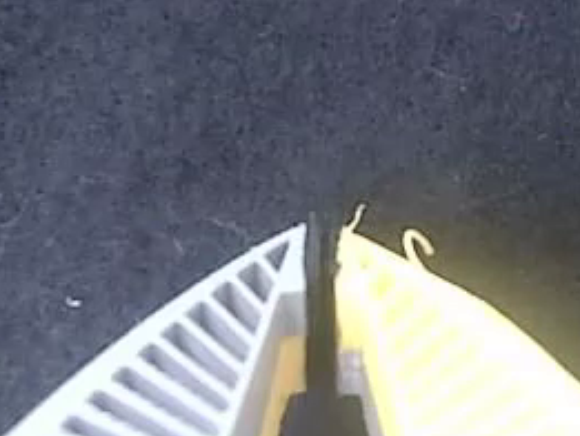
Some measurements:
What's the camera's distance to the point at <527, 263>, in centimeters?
Somewhere near 13.3 cm.
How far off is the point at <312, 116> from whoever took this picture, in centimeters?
The camera is 13.5 cm from the point at <312, 116>.
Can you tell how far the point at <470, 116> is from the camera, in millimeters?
Roughly 132 mm from the viewpoint.
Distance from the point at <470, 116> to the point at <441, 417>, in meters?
It's about 0.050 m.
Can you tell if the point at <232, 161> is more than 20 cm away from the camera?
Nope.
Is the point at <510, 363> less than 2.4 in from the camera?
Nope.
